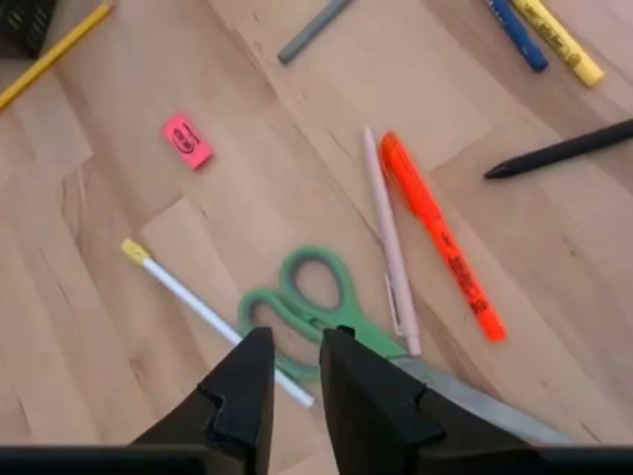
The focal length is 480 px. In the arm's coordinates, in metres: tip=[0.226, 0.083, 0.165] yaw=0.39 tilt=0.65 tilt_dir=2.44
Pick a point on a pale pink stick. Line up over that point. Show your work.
Pale pink stick: at (408, 322)
Where the gripper would land: (378, 360)
Offset right in the picture ~ 0.018 m
Offset up in the picture ~ 0.021 m
Picture right, in the arm's axes = (cos(yaw), sin(yaw)) = (cos(0.39), sin(0.39)) = (0.925, 0.380)
Picture up, in the arm's axes = (-sin(yaw), cos(yaw)) = (-0.380, 0.925)
Move = offset right * picture right + offset up * picture up = 0.018 * (0.925, 0.380) + 0.021 * (-0.380, 0.925) = (0.009, 0.026) m
New position = tip + move = (0.226, 0.083) + (0.009, 0.026) = (0.235, 0.109) m
Distance to move = sqrt(0.009**2 + 0.026**2) = 0.028 m
Lined up already (within 0.02 m)? 0.028 >= 0.02, so no
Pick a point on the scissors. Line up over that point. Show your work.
Scissors: at (304, 313)
Where the gripper would land: (378, 360)
Offset right in the picture ~ -0.042 m
Offset up in the picture ~ 0.028 m
Picture right, in the arm's axes = (cos(yaw), sin(yaw)) = (cos(0.39), sin(0.39)) = (0.925, 0.380)
Picture up, in the arm's axes = (-sin(yaw), cos(yaw)) = (-0.380, 0.925)
Move = offset right * picture right + offset up * picture up = -0.042 * (0.925, 0.380) + 0.028 * (-0.380, 0.925) = (-0.049, 0.010) m
New position = tip + move = (0.226, 0.083) + (-0.049, 0.010) = (0.177, 0.093) m
Distance to move = sqrt((-0.049)**2 + 0.010**2) = 0.050 m
Lined up already (within 0.02 m)? 0.050 >= 0.02, so no
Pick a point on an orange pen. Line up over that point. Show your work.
Orange pen: at (400, 172)
Where the gripper would land: (378, 360)
Offset right in the picture ~ 0.020 m
Offset up in the picture ~ 0.111 m
Picture right, in the arm's axes = (cos(yaw), sin(yaw)) = (cos(0.39), sin(0.39)) = (0.925, 0.380)
Picture up, in the arm's axes = (-sin(yaw), cos(yaw)) = (-0.380, 0.925)
Move = offset right * picture right + offset up * picture up = 0.020 * (0.925, 0.380) + 0.111 * (-0.380, 0.925) = (-0.024, 0.110) m
New position = tip + move = (0.226, 0.083) + (-0.024, 0.110) = (0.202, 0.193) m
Distance to move = sqrt((-0.024)**2 + 0.110**2) = 0.113 m
Lined up already (within 0.02 m)? 0.113 >= 0.02, so no
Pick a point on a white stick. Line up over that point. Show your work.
White stick: at (136, 252)
Where the gripper would land: (378, 360)
Offset right in the picture ~ -0.161 m
Offset up in the picture ~ 0.075 m
Picture right, in the arm's axes = (cos(yaw), sin(yaw)) = (cos(0.39), sin(0.39)) = (0.925, 0.380)
Picture up, in the arm's axes = (-sin(yaw), cos(yaw)) = (-0.380, 0.925)
Move = offset right * picture right + offset up * picture up = -0.161 * (0.925, 0.380) + 0.075 * (-0.380, 0.925) = (-0.177, 0.008) m
New position = tip + move = (0.226, 0.083) + (-0.177, 0.008) = (0.049, 0.091) m
Distance to move = sqrt((-0.177)**2 + 0.008**2) = 0.177 m
Lined up already (within 0.02 m)? 0.177 >= 0.02, so no
